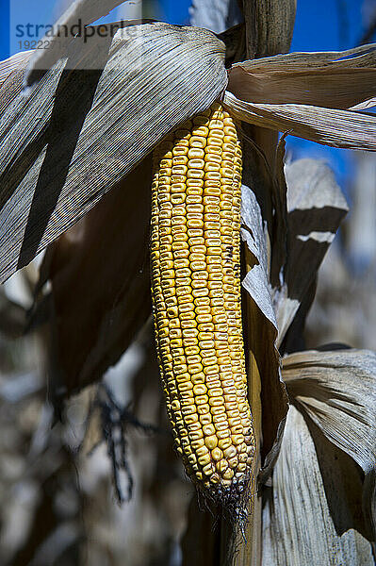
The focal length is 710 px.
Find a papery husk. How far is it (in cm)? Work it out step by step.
Pixel: (264, 330)
Edges: (244, 186), (269, 472)
Size in pixels = √((269 - 244)² + (472 - 186)²) = 287 px
Actual size ≈ 13.8 cm
Depth = focal length × actual size / size in pixels = 710 × 13.8 / 287 = 34.1 cm
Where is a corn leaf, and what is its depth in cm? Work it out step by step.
Pixel: (106, 278)
Edges: (68, 393), (141, 161)
Size in pixels = √((141 - 68)² + (393 - 161)²) = 243 px
Actual size ≈ 13.1 cm
Depth = focal length × actual size / size in pixels = 710 × 13.1 / 243 = 38.3 cm
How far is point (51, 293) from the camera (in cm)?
39.7
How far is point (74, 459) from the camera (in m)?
0.404
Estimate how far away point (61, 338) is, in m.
0.400
